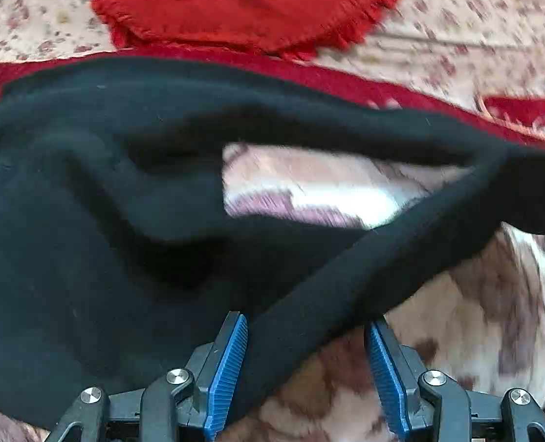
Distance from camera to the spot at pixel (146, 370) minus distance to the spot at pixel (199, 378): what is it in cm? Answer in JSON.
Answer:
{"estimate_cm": 4.5}
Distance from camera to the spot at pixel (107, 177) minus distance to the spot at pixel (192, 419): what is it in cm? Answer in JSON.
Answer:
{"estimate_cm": 7.3}
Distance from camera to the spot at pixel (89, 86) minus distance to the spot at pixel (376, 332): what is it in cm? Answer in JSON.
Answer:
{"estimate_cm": 6.4}
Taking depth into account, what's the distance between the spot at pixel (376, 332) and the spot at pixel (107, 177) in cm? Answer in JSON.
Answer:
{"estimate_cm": 14.2}
